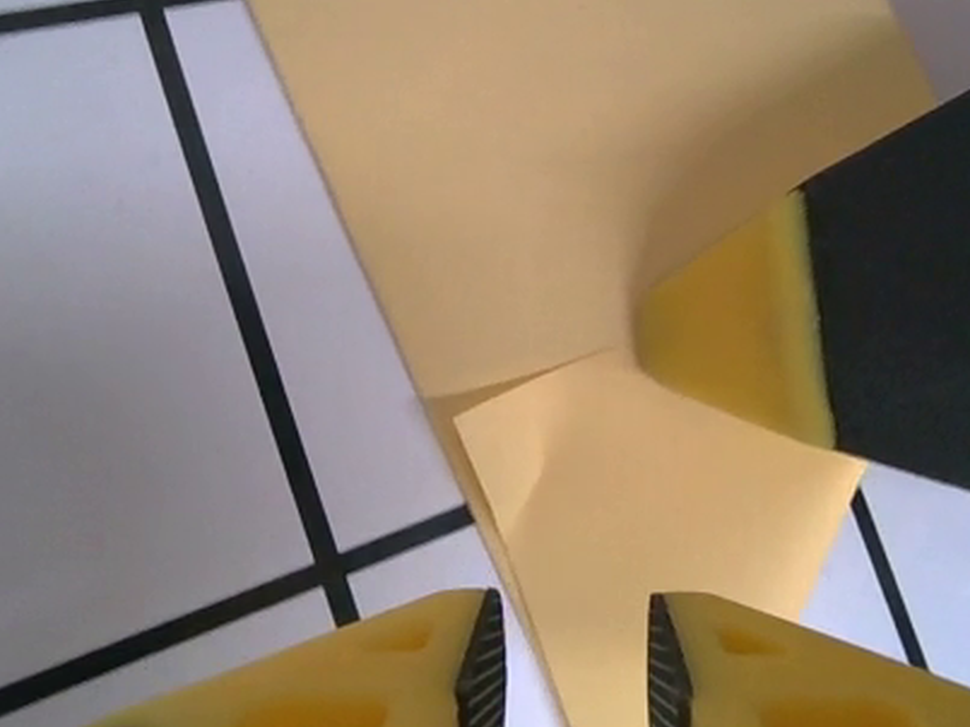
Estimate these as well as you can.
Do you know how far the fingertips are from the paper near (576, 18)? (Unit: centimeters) 13.1 cm
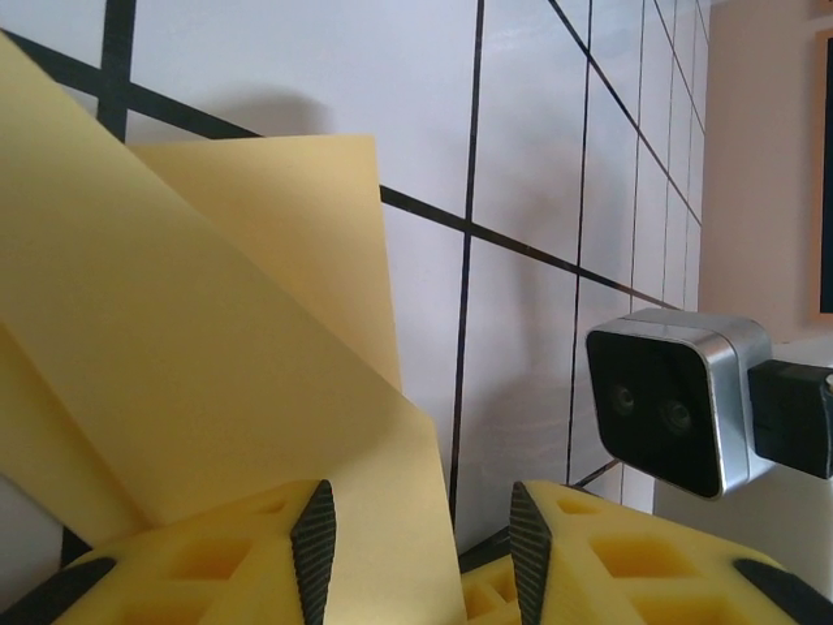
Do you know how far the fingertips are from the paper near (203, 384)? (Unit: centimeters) 4.4 cm
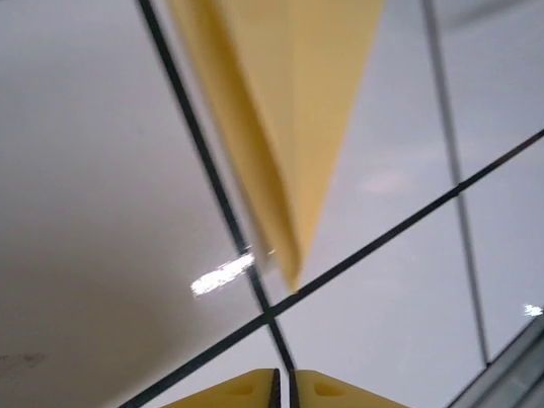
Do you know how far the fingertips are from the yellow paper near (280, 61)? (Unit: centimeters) 8.9 cm
